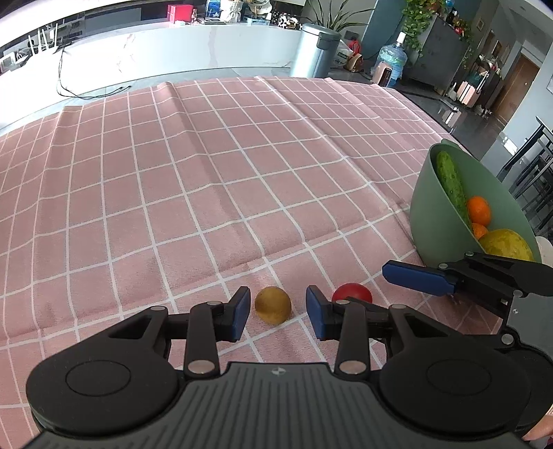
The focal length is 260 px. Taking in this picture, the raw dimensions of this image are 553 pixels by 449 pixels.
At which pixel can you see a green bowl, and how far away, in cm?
[431,214], 19.4 cm

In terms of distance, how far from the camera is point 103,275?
15.6cm

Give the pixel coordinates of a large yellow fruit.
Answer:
[508,243]

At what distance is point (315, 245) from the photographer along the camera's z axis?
216mm

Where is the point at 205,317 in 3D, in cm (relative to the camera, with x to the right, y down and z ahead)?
(-2.7, 3.3, 9.1)

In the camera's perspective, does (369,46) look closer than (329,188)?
No

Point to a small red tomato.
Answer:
(352, 293)

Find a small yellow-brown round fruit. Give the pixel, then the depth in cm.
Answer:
(272, 305), 16.0 cm

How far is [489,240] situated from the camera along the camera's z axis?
173 millimetres

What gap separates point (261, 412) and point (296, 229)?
18.2 cm

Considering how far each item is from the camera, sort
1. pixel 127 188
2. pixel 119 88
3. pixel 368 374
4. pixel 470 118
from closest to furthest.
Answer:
pixel 368 374 < pixel 127 188 < pixel 119 88 < pixel 470 118

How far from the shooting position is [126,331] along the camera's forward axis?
74mm

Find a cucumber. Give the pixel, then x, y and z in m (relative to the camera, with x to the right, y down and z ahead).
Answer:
[453, 186], at (0.184, -0.046, 0.224)

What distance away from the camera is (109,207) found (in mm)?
190

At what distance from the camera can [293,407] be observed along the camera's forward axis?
4.4 cm

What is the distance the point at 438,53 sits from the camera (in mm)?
1945

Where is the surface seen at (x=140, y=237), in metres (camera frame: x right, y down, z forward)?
(-0.107, 0.006, 0.182)

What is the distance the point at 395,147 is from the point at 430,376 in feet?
1.27

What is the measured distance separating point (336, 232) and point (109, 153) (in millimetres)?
250

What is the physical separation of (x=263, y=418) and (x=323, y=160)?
0.926 ft

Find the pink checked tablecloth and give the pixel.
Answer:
(207, 172)

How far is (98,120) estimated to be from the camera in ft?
0.84

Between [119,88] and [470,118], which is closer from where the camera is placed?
[119,88]
